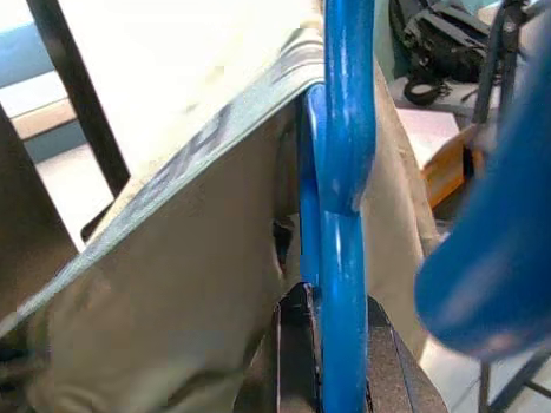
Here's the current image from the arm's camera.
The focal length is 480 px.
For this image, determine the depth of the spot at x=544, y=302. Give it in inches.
3.1 inches.
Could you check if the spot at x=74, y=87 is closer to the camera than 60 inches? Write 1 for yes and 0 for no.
1
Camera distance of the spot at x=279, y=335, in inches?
Roughly 3.2 inches from the viewpoint.
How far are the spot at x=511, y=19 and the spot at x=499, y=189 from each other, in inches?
Just about 21.5 inches.
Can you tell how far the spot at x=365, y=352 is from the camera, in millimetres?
Close to 71 millimetres.
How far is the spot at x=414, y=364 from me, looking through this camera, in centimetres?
Around 8.1 centimetres.
